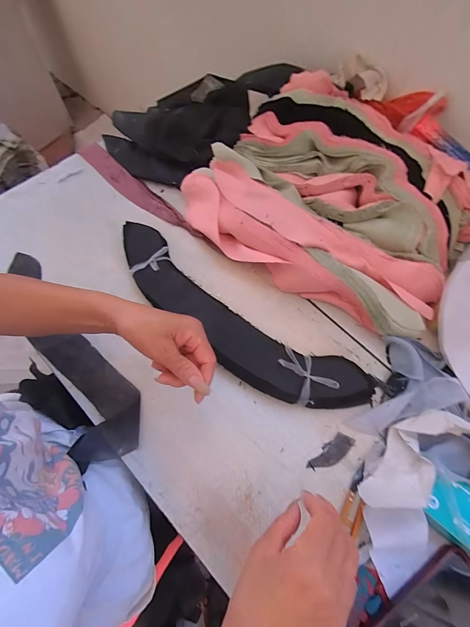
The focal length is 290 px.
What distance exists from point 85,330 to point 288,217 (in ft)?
1.002

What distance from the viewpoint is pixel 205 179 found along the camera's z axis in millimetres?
479

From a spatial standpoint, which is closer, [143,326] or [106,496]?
[143,326]

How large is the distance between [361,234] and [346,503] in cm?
37.2

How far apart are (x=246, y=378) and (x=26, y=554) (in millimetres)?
264

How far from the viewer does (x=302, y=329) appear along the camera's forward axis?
0.437 metres

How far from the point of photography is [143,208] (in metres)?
0.520

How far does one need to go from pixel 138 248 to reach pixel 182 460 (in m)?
0.307

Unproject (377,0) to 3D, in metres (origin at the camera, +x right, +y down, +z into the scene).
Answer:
(0.183, -0.399, 0.400)

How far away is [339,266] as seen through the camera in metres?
0.407

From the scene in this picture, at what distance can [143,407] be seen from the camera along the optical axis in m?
0.378

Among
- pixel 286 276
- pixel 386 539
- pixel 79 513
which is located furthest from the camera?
pixel 286 276

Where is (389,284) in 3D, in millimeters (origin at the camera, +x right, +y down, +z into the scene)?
(223, -40, 424)

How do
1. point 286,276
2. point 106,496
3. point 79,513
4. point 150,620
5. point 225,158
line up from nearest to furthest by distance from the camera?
point 79,513 < point 106,496 < point 286,276 < point 225,158 < point 150,620

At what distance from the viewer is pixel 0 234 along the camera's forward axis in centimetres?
48.4

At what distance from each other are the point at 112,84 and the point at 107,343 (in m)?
1.180

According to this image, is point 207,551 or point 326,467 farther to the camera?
point 326,467

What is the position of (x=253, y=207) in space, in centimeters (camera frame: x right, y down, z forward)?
(2.8, -15.4, 44.3)

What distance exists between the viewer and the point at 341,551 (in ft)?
0.717

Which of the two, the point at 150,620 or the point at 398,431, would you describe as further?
the point at 150,620

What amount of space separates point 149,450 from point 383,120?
0.616m

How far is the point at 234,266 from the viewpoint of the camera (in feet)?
1.547

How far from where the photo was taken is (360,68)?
52.7 centimetres
